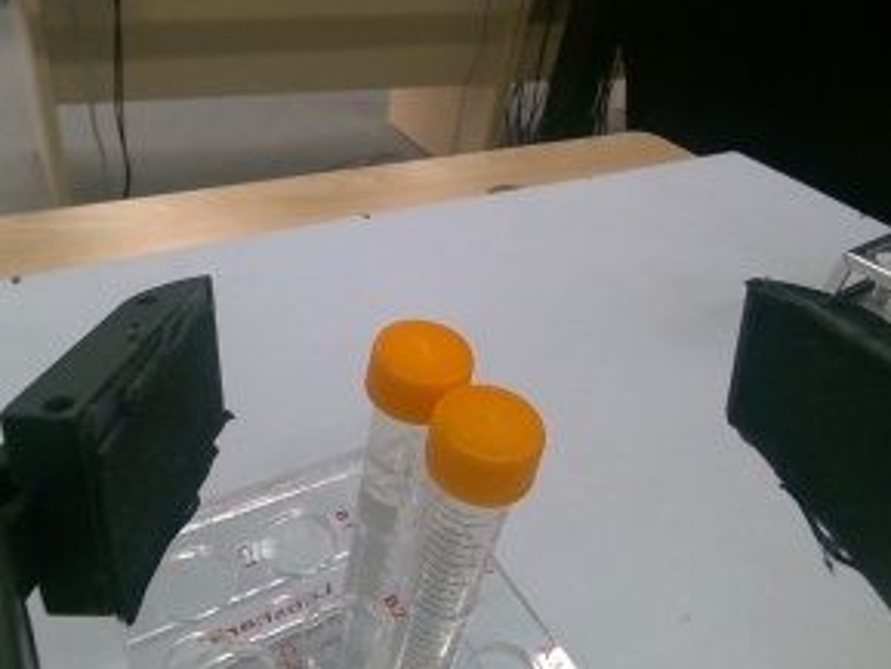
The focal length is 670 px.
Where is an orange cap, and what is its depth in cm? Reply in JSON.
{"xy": [485, 426], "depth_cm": 11.8}
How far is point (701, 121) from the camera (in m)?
1.35
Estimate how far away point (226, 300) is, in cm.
33.9
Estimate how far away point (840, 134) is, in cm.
110.7
